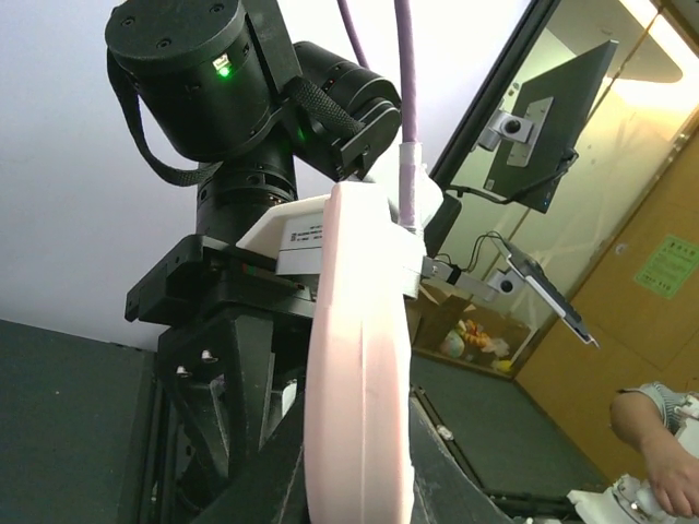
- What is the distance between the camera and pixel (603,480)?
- Approximately 3.01 meters
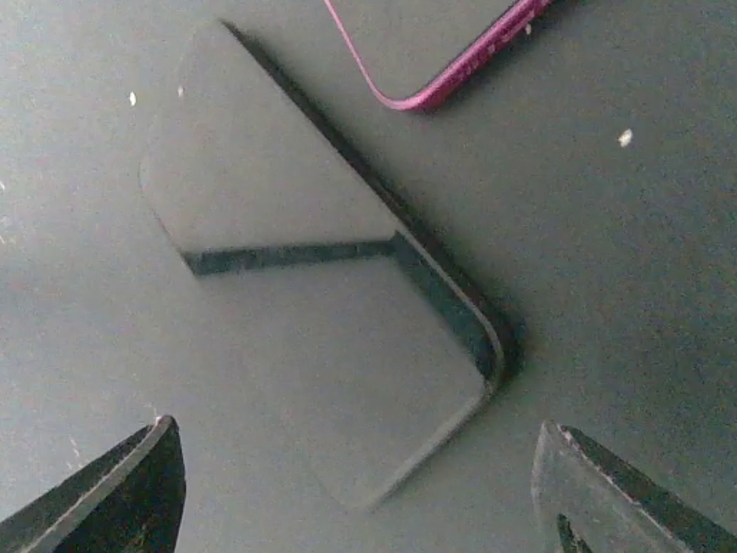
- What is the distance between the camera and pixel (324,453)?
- Approximately 0.16 meters
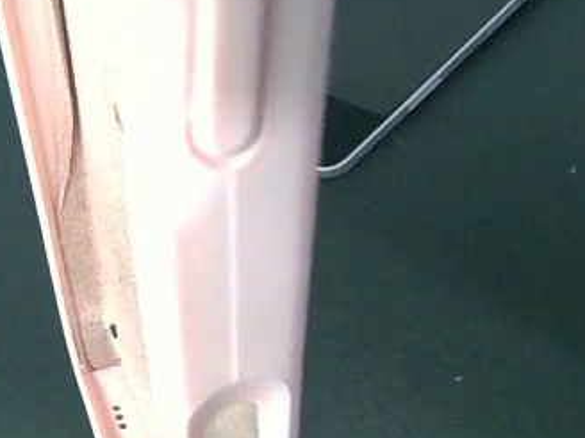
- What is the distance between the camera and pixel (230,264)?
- Approximately 0.06 meters
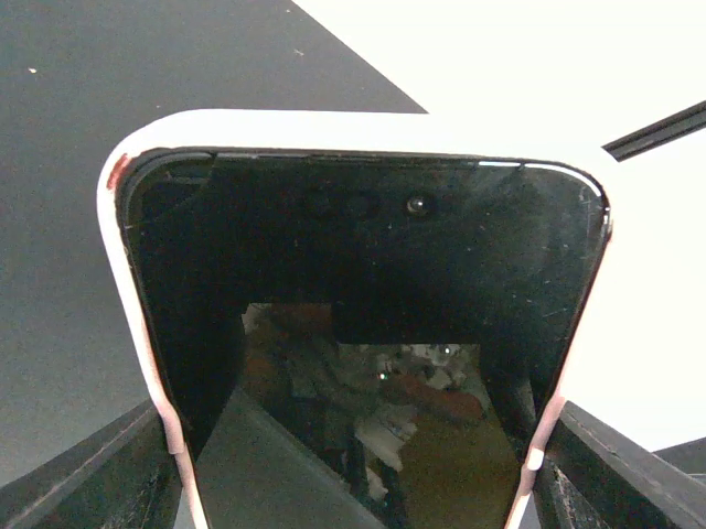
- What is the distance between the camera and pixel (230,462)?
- Approximately 0.09 meters
